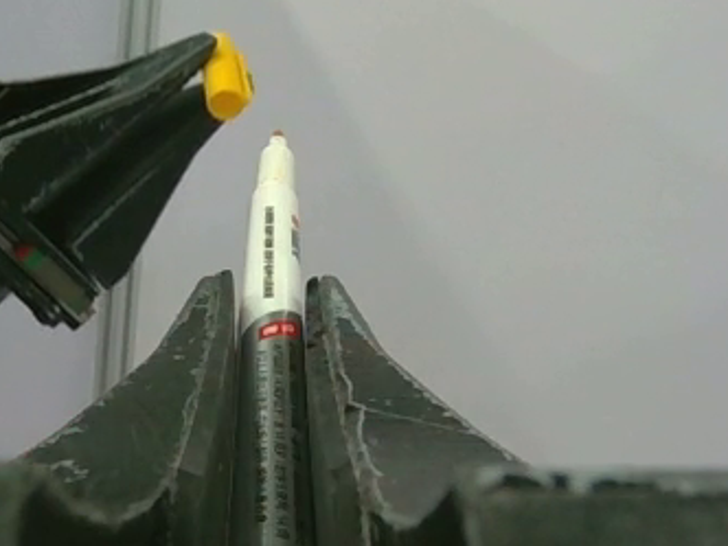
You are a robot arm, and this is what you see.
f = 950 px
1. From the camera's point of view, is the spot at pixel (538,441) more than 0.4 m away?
yes
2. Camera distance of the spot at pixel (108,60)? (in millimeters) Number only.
959
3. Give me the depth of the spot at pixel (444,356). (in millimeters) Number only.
844
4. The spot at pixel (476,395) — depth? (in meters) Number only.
0.832
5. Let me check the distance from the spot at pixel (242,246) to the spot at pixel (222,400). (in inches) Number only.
33.7
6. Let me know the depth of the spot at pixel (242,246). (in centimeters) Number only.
94.5
